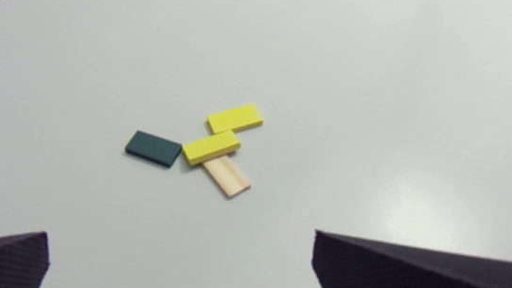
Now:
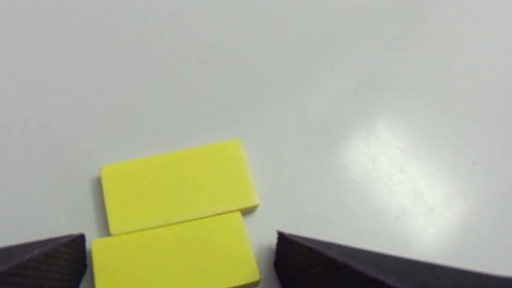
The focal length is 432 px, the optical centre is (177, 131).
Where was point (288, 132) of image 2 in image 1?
[273, 102]
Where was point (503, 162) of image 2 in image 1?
[368, 107]
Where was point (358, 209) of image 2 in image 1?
[300, 123]
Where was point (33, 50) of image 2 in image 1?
[173, 83]
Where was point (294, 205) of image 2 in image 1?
[276, 122]
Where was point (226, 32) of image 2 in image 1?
[248, 73]
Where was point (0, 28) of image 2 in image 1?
[156, 76]
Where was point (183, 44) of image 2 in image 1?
[232, 78]
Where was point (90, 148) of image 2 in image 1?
[202, 111]
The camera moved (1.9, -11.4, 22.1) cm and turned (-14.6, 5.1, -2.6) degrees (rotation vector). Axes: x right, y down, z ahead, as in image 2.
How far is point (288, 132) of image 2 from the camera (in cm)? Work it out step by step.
Same point in image 1: (273, 102)
Lens distortion: small
Without the rotation = (273, 102) rotated by (14.6, -5.1, 2.6) degrees = (241, -8)
Shift in y = -8 - 132 = -140 px
Pixels from centre = -8 - 131 = -139 px
Depth = (focal length × move down - pixels from centre × move ahead) / shift = (432 × (-11.4) - (-139) × 22.1) / (-140) = (-4924.8 - (-3071.9)) / (-140) = -1852.9 / (-140) = 13.2 cm
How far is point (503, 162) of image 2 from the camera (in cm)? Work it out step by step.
Same point in image 1: (368, 107)
Lens distortion: too large to triangulate
Depth ≈ 12.4 cm
